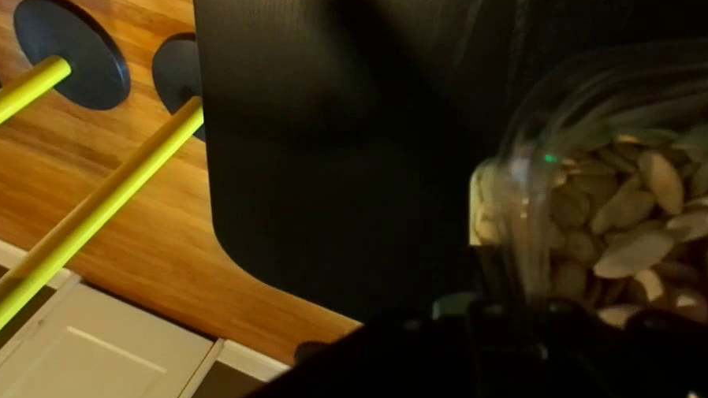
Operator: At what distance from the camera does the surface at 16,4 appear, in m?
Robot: 2.378 m.
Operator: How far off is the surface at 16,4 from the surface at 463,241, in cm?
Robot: 244.8 cm.
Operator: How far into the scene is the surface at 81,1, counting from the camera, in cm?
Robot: 221.4 cm.
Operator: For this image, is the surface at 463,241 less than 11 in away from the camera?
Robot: No.
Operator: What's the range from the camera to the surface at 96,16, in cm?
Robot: 224.3 cm.
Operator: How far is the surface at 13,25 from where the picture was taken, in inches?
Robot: 97.8 in.
